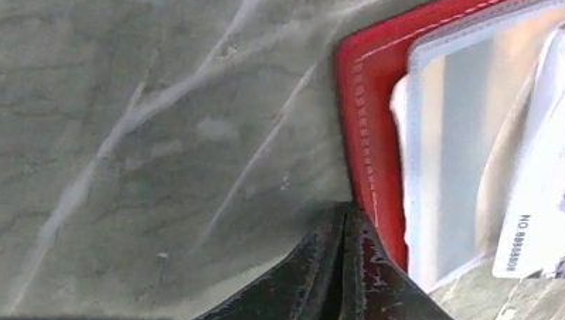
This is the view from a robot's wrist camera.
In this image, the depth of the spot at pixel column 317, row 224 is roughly 14 cm.
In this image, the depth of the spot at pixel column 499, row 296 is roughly 23 cm.
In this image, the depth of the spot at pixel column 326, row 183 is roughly 14 cm.
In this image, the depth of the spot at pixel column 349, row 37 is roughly 12 cm.
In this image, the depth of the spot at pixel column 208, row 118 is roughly 12 cm.
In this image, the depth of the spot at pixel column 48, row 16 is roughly 9 cm.
